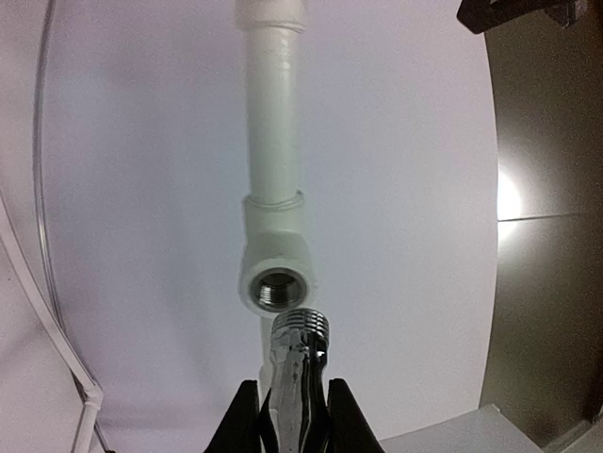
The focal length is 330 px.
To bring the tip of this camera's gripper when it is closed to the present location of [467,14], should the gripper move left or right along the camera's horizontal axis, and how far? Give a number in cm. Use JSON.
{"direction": "right", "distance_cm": 7.1}

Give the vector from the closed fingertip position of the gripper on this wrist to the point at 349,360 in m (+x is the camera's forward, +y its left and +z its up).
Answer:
(0.505, -0.105, -0.212)

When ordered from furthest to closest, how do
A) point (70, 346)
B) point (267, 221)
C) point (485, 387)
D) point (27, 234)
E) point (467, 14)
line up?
point (485, 387) → point (70, 346) → point (27, 234) → point (267, 221) → point (467, 14)

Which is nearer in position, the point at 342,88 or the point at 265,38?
the point at 265,38

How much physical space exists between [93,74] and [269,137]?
0.528 meters

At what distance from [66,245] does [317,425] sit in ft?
1.932

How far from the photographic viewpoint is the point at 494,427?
59.8 centimetres

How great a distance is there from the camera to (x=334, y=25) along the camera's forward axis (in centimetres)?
51.9

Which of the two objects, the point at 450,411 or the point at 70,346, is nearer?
the point at 70,346

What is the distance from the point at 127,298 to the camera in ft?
1.702

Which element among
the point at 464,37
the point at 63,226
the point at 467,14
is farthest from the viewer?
the point at 464,37

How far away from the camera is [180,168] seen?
1.671 feet

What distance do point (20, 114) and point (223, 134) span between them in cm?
35.4

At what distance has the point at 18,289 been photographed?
1.166 feet

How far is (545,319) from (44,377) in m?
1.219

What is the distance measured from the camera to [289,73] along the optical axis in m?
0.131

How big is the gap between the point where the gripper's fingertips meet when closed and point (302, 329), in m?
0.020

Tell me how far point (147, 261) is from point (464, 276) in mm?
621

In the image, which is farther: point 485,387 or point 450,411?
point 485,387

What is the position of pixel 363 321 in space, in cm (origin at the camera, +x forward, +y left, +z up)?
(59.3, -13.0, -17.9)

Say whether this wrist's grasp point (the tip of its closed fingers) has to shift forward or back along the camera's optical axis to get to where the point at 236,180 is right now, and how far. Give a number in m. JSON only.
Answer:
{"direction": "forward", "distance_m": 0.433}

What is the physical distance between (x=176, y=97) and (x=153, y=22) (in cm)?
16.3

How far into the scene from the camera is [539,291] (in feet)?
2.394

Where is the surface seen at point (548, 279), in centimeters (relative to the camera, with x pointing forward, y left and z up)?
(73.4, -73.4, -15.2)

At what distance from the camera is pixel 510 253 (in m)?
0.688

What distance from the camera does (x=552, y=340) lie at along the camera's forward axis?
0.770 meters

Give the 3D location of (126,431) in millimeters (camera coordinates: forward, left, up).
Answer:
(546, 366, -445)
